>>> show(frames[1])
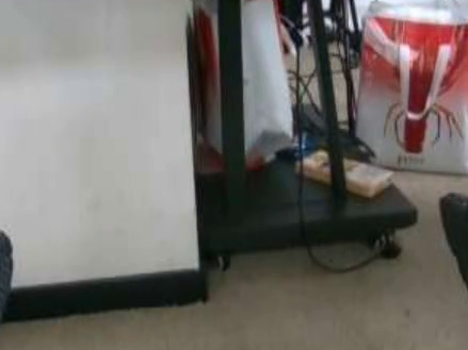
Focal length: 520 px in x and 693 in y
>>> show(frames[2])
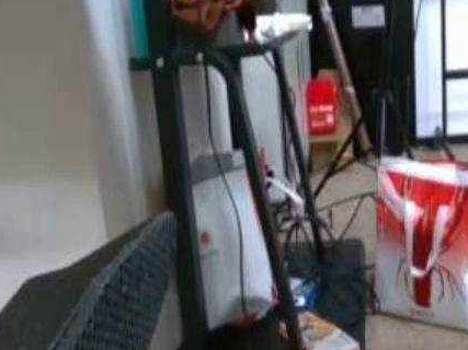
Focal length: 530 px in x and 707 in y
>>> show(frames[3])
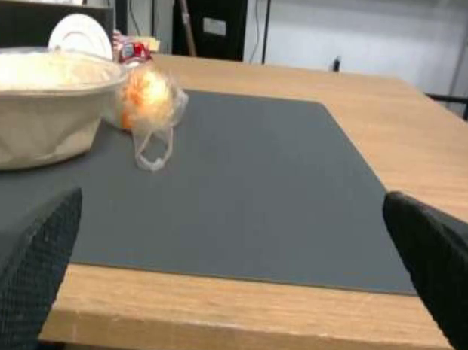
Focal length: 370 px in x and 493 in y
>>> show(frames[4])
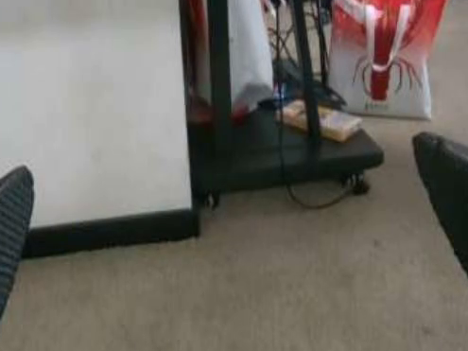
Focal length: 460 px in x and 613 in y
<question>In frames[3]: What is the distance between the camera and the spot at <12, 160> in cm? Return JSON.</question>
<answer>{"estimate_cm": 32}</answer>
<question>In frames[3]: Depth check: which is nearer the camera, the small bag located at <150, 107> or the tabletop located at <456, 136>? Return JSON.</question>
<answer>{"estimate": "small bag"}</answer>
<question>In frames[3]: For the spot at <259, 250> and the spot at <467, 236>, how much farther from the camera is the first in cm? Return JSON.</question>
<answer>{"estimate_cm": 18}</answer>
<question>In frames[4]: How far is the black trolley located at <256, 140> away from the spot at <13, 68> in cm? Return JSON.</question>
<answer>{"estimate_cm": 56}</answer>
